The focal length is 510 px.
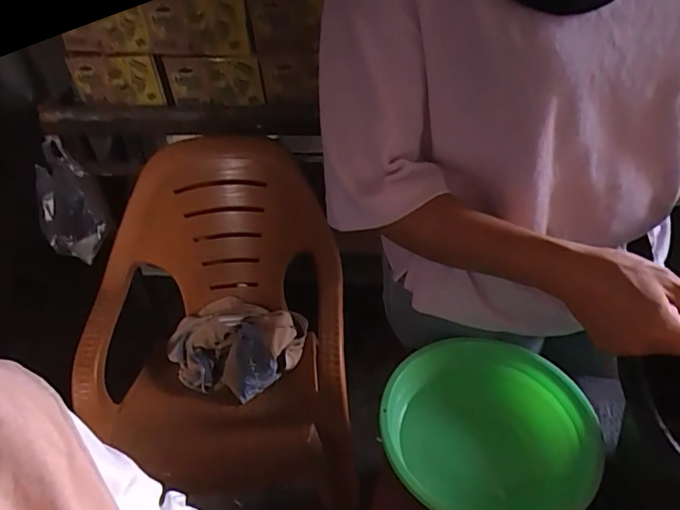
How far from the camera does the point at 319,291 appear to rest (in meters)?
1.275

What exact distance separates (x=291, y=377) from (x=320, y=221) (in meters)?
0.395

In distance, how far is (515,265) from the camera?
18.09 inches

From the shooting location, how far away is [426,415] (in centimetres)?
65.0

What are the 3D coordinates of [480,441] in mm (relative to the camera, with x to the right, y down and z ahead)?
(174, 230, 633)

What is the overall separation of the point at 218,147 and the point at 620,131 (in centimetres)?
93.4

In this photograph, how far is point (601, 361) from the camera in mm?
680

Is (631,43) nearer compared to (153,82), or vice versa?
(631,43)

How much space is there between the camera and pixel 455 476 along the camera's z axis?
0.624 metres

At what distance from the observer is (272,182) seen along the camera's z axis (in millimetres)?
1265

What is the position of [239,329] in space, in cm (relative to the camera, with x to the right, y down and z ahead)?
(-23.7, 17.8, 122.1)

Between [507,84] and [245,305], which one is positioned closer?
[507,84]

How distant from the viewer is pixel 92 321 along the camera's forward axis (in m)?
1.182

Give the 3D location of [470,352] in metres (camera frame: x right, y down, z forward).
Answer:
(0.164, 0.122, 0.645)

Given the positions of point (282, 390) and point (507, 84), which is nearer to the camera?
point (507, 84)

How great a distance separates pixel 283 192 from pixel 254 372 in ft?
1.446

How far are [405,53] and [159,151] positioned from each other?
0.863 meters

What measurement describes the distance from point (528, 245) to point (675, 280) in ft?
0.368

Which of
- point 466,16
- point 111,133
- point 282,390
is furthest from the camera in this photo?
point 111,133

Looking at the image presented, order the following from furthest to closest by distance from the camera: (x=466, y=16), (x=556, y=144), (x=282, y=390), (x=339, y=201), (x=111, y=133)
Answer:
(x=111, y=133)
(x=282, y=390)
(x=339, y=201)
(x=556, y=144)
(x=466, y=16)

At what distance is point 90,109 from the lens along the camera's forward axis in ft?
4.290

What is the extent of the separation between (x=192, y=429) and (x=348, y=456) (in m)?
0.366

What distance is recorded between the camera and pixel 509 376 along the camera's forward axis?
637 millimetres
